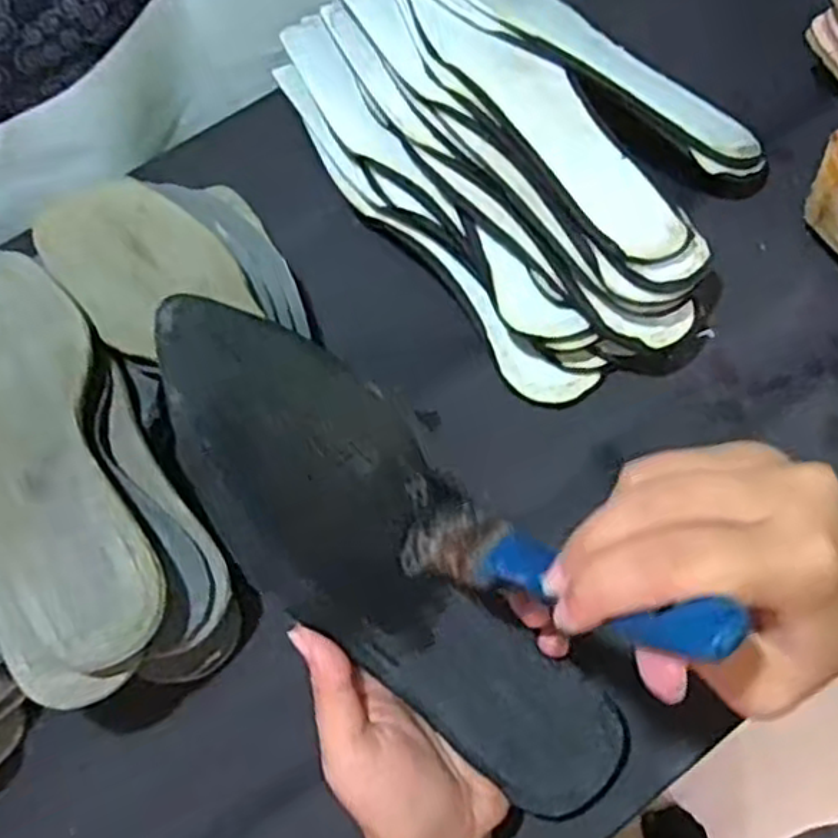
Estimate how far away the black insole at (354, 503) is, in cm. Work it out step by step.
Endpoints: (181, 297), (562, 819)
True span ≈ 25.4 cm
Apparent span = √((562 − 181)² + (819 − 297)²) = 646 px
Focal length ≈ 860 px
Depth = focal length × true span / apparent span = 860 × 25.4 / 646 = 33.8 cm
